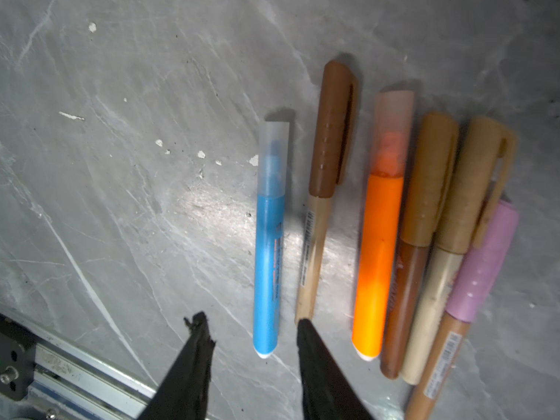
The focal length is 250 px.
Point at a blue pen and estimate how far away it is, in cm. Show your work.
Position in the image: (274, 130)
Opposite edges: (262, 357), (274, 121)
Size in the image = √((274 − 262)² + (357 − 121)²) = 236 px
Real size ≈ 12.9 cm
Distance from the camera = focal length × real size / size in the image = 250 × 12.9 / 236 = 13.7 cm
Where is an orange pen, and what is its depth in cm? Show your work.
Position in the image: (392, 103)
Opposite edges: (368, 360), (395, 91)
Size in the image = √((395 − 368)² + (360 − 91)²) = 270 px
Real size ≈ 13.4 cm
Distance from the camera = focal length × real size / size in the image = 250 × 13.4 / 270 = 12.4 cm
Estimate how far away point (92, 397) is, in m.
0.218
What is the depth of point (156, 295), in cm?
17.7
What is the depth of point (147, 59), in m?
0.139
